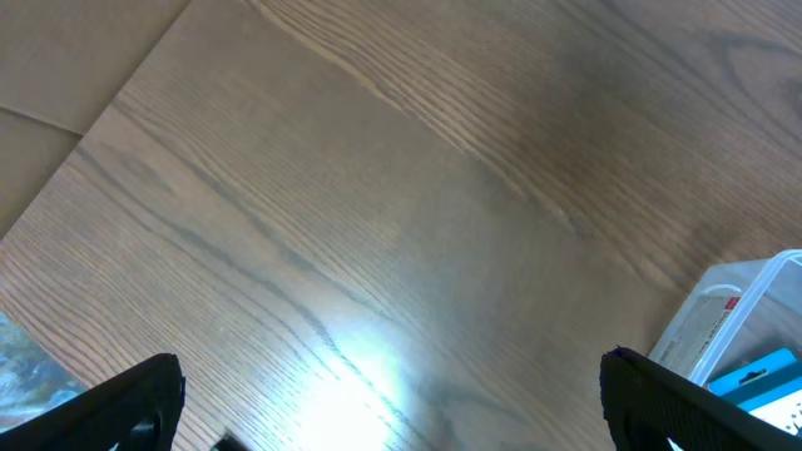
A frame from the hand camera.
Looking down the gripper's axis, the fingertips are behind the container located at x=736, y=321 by 17.1 cm.
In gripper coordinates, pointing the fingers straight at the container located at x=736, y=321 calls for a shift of 25.1 cm right and 12.6 cm down.
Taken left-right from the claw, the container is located 25.1 cm right.
